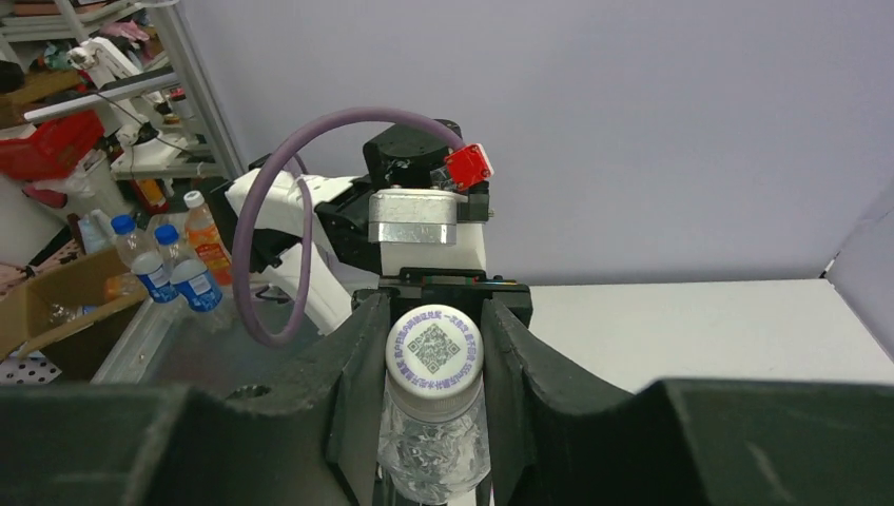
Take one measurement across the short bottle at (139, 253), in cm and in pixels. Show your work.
True size ≈ 16.7 cm
Endpoints: (113, 220), (175, 299)
Size in pixels = √((175 − 113)² + (299 − 220)²) = 100 px
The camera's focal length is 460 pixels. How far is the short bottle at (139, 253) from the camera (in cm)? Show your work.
Depth = focal length × true size / size in pixels = 460 × 16.7 / 100 = 76.8 cm
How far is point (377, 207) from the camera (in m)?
0.221
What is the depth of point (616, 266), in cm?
86.1
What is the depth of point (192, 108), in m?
0.640
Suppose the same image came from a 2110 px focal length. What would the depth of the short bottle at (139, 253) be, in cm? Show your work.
Depth = focal length × true size / size in pixels = 2110 × 16.7 / 100 = 352.4 cm
